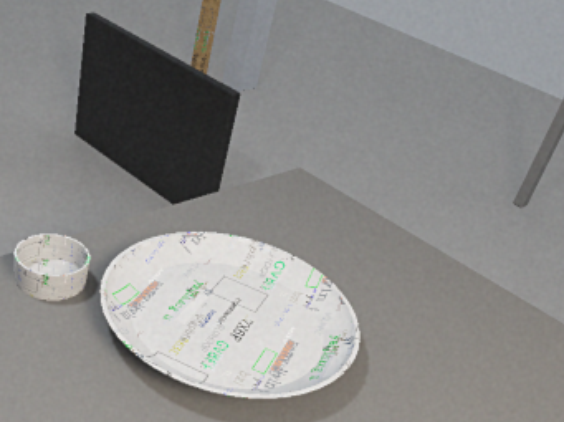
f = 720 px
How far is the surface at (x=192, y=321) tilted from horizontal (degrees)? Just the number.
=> 0
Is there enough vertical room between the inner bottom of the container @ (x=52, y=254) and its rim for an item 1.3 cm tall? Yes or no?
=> Yes
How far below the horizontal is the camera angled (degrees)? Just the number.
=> 28
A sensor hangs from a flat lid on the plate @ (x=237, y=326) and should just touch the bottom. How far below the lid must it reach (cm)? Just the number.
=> 1.7
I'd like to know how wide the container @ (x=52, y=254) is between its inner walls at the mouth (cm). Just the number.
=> 6.0
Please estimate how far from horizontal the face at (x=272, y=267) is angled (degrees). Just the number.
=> 32
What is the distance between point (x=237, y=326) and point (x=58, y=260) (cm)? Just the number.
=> 17.5
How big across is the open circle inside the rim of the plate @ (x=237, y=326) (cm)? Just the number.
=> 21.8
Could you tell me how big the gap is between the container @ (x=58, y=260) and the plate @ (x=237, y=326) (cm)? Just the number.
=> 1.6
